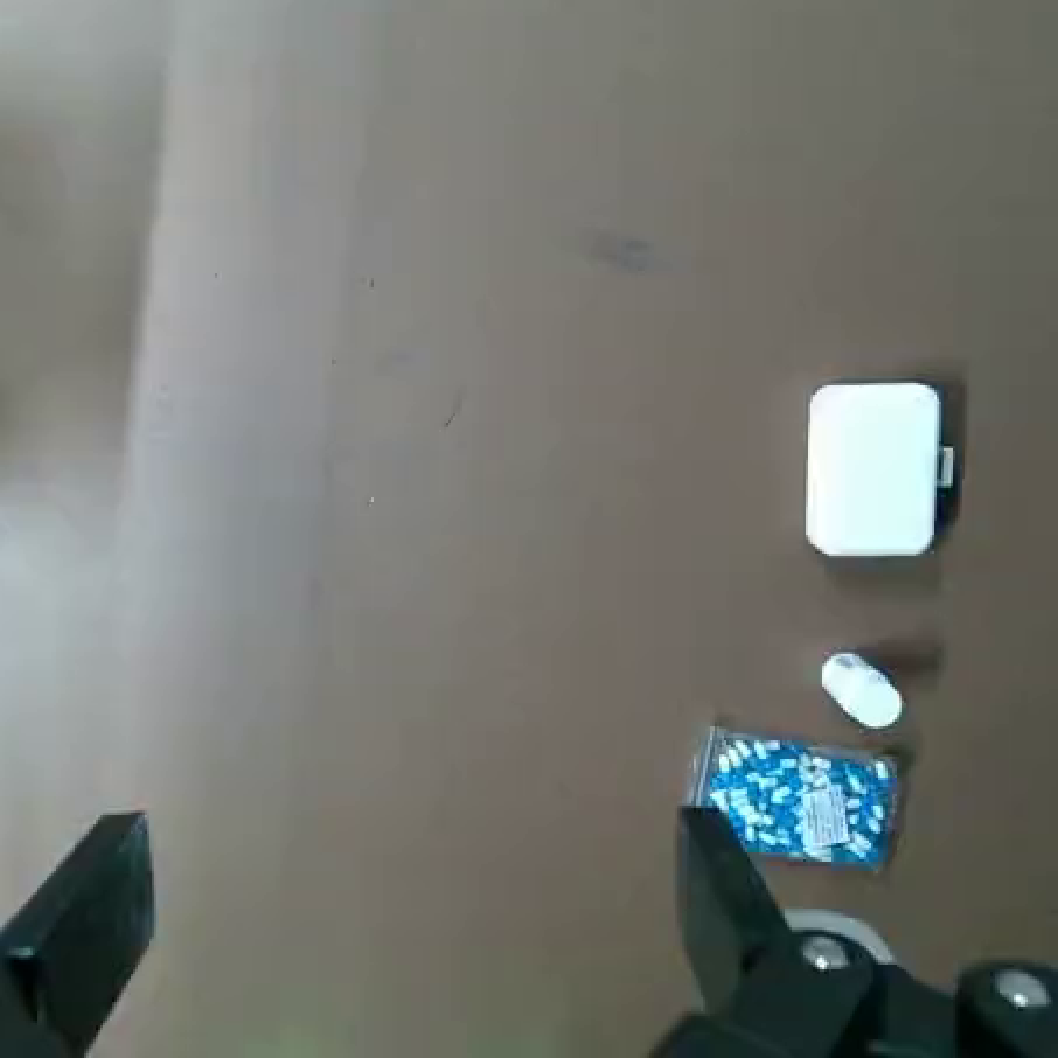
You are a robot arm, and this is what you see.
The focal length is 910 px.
Can the hand, opened 16 cm, get around the small white box seen at 874,433?
yep
